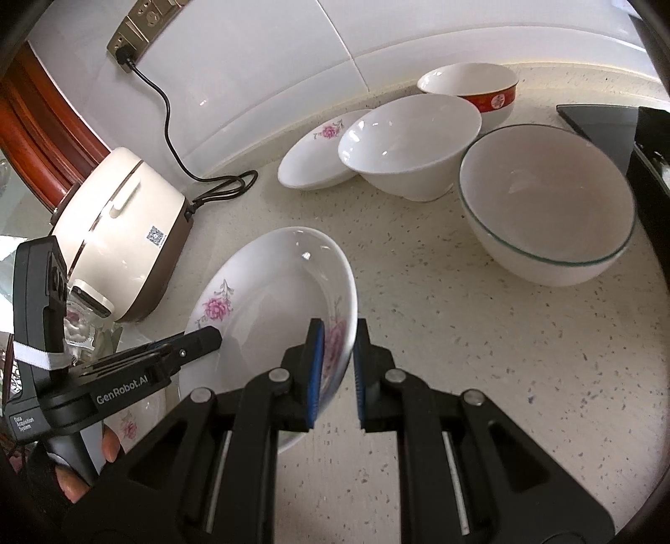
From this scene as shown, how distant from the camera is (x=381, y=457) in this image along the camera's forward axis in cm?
11.8

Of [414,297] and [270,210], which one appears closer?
[414,297]

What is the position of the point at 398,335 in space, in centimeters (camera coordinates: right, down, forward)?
(4.1, 4.6, 16.0)

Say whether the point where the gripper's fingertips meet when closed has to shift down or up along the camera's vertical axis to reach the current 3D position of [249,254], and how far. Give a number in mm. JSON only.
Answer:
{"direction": "up", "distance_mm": 45}

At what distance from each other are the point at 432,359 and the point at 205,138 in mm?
491

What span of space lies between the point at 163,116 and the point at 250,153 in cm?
19.8

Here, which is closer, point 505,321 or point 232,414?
point 232,414

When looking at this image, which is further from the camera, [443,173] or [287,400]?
[443,173]

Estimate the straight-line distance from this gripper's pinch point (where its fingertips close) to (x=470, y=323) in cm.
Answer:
8.3

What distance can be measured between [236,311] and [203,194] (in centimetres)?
35.9

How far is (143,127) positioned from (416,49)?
1.657 feet

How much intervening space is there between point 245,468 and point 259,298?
153mm

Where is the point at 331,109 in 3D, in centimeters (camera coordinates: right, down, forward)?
(-0.5, -23.8, 34.5)

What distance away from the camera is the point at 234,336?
0.590ft

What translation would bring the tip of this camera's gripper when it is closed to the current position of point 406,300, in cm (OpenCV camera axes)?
(4.9, -1.2, 4.3)

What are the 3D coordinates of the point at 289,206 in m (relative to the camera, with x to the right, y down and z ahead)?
(-0.056, -0.073, 0.313)

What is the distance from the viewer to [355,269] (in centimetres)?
20.7

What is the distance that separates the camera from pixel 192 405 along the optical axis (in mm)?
61

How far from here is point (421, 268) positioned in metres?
0.181

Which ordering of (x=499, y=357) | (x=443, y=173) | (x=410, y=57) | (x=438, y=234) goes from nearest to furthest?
(x=499, y=357), (x=443, y=173), (x=438, y=234), (x=410, y=57)

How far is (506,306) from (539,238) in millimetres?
65

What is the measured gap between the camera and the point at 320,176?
311 mm

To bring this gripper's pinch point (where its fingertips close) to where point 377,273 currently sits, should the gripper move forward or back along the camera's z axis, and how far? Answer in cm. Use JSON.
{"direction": "forward", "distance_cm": 6.7}

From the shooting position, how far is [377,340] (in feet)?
0.540

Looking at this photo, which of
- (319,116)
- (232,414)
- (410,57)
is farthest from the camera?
(319,116)

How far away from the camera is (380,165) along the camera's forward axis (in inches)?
8.61

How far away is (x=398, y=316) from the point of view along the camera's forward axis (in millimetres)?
168
